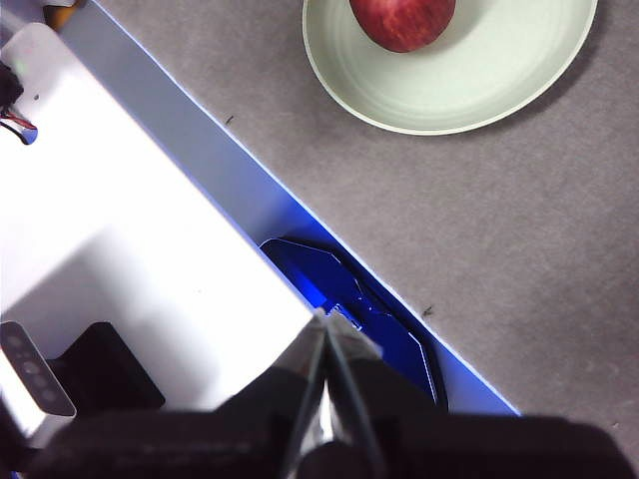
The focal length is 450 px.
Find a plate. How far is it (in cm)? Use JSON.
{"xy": [469, 81], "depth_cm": 32.2}
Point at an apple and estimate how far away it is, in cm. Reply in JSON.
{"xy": [401, 22], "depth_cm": 29.1}
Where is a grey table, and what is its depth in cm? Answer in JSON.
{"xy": [499, 259], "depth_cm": 30.3}
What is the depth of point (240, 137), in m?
0.37
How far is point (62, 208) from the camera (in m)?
0.40
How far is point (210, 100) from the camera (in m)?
0.38
